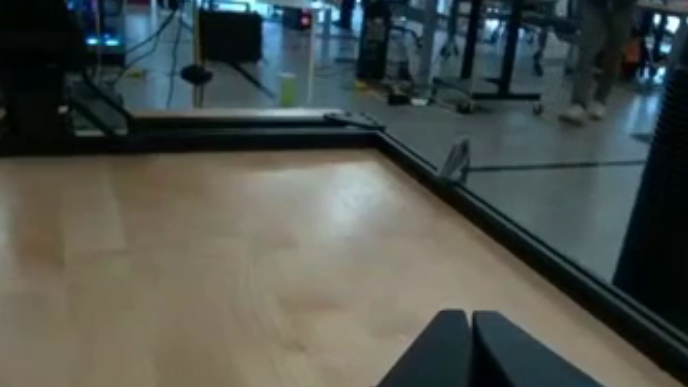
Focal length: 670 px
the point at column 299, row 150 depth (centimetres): 78.1
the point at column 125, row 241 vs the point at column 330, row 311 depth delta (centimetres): 7.7
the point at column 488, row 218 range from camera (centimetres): 60.0
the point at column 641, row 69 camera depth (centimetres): 573.1
